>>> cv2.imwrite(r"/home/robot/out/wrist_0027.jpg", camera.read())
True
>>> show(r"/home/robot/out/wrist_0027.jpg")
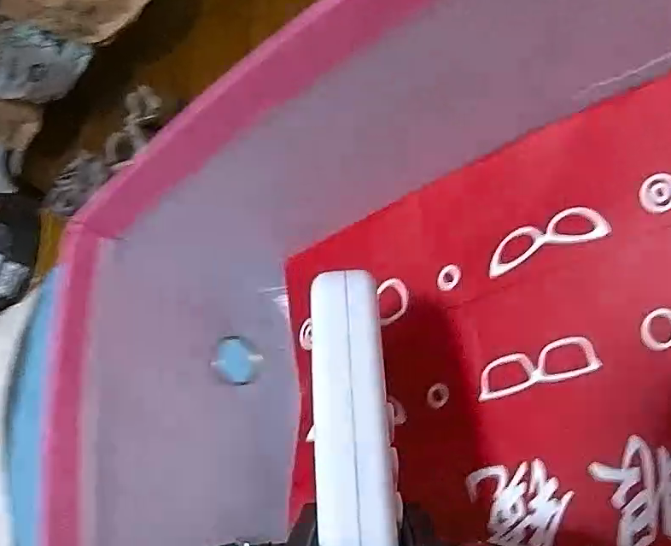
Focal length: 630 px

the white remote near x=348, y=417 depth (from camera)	127 millimeters
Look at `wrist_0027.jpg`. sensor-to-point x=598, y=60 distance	144 millimeters
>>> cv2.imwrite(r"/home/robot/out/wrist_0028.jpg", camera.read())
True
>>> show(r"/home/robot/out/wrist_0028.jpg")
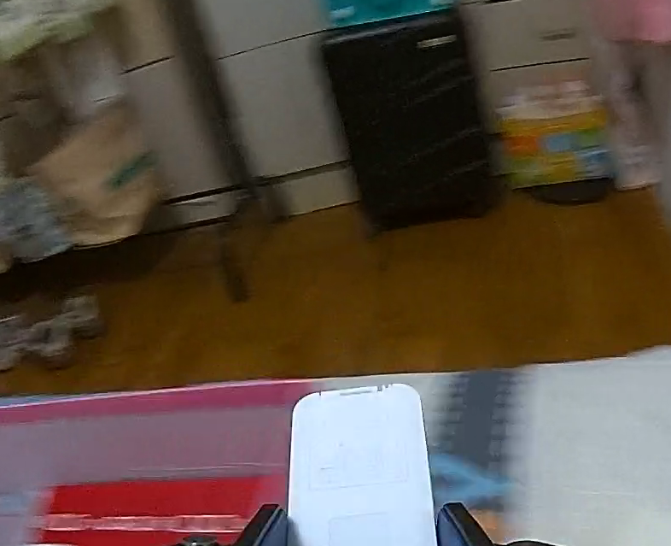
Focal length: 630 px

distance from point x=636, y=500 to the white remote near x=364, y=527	258 millimeters
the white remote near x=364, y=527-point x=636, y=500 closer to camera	the white remote near x=364, y=527
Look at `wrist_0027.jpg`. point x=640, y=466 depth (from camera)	127 millimeters
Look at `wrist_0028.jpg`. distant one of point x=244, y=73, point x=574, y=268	point x=244, y=73
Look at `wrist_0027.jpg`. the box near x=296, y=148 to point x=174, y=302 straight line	74 millimeters
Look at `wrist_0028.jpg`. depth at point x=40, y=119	1768 millimeters
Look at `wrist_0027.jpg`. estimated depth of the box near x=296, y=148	174 millimeters
